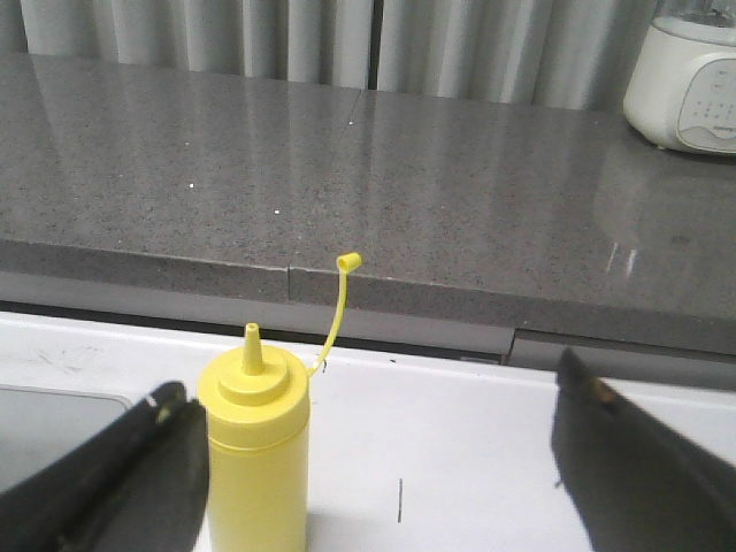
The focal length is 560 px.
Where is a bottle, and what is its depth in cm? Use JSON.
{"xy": [254, 388], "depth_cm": 29.0}
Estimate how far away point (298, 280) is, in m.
0.532
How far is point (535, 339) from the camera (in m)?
0.554
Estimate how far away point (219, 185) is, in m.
0.663
